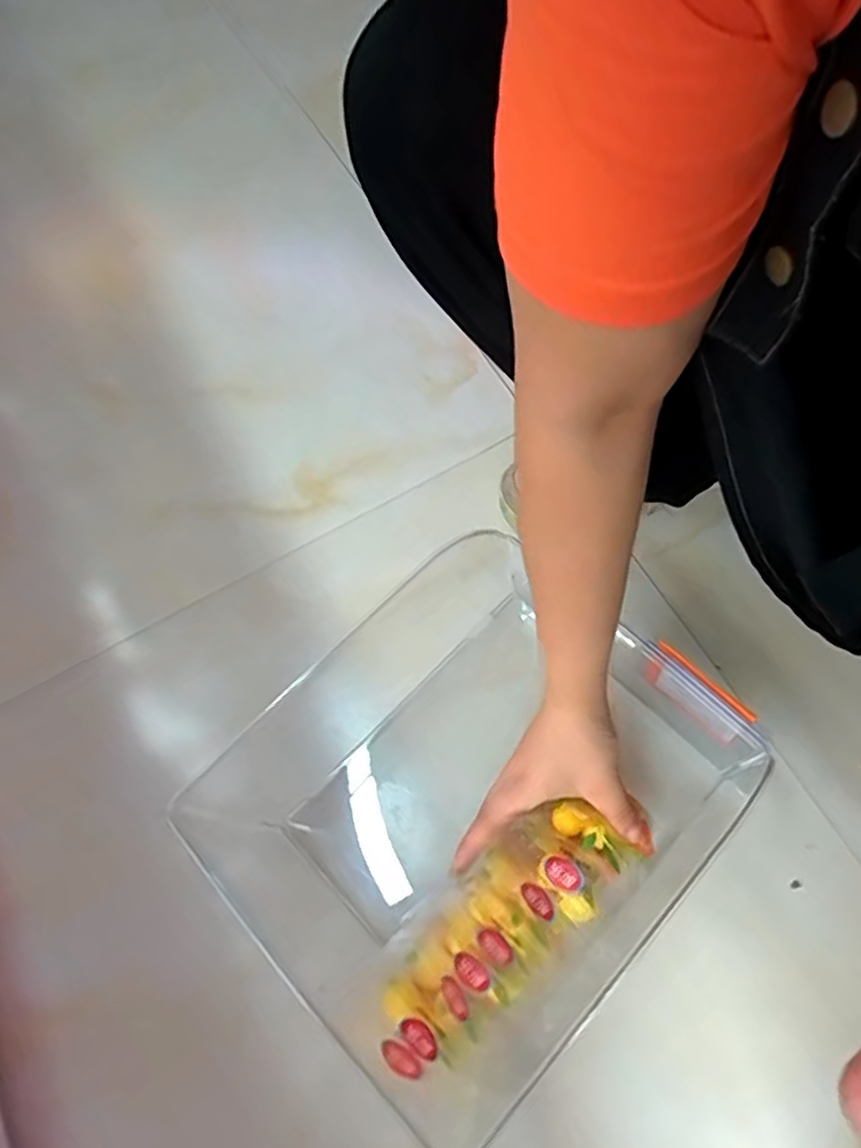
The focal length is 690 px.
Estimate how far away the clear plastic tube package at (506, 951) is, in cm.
41.9
